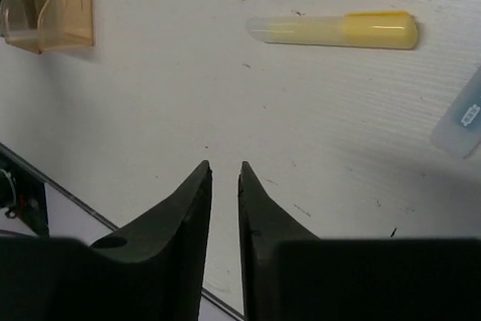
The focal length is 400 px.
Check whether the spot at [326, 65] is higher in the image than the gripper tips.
Yep.
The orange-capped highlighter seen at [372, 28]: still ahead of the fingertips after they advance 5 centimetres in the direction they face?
Yep.
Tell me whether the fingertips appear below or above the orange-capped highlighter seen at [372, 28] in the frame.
Below.
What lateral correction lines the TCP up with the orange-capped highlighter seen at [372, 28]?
8.5 centimetres right.
